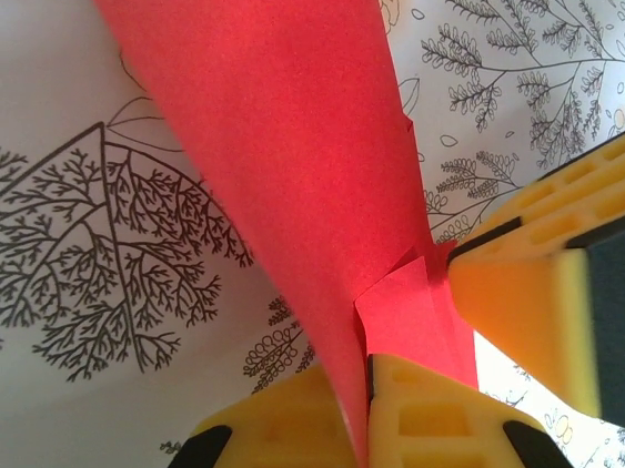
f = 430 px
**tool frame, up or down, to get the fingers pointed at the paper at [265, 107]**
up

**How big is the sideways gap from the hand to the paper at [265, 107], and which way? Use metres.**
left by 0.022 m

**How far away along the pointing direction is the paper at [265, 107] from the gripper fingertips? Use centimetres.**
2.4 cm

